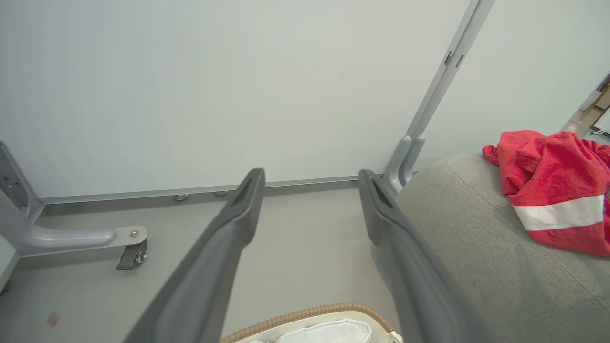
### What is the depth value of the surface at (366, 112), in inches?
24.9 inches

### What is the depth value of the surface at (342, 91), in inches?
22.3 inches

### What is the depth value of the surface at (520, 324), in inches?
12.3 inches

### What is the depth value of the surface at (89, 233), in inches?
17.2 inches

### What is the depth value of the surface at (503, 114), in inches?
33.5 inches

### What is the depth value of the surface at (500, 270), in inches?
13.4 inches

